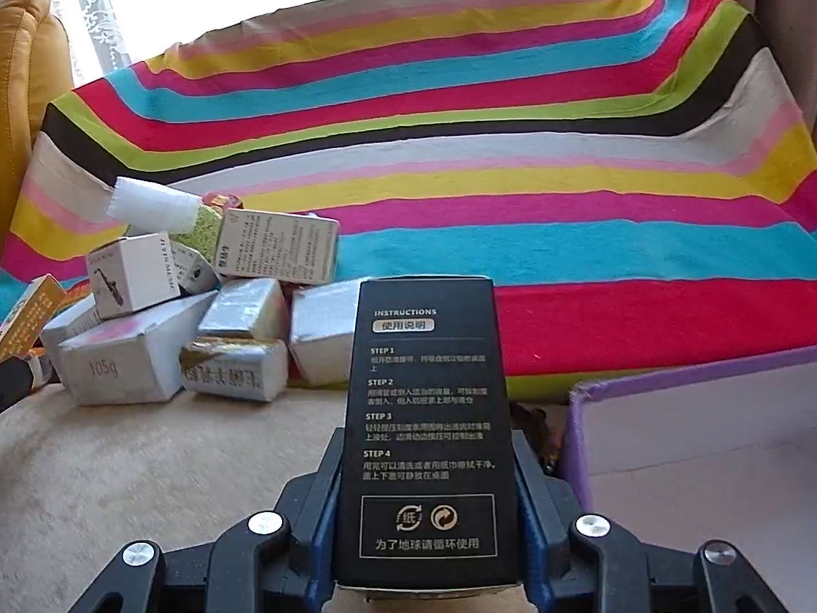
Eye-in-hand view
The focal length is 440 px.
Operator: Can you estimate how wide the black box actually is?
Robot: 3.7cm
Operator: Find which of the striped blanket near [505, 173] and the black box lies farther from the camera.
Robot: the striped blanket
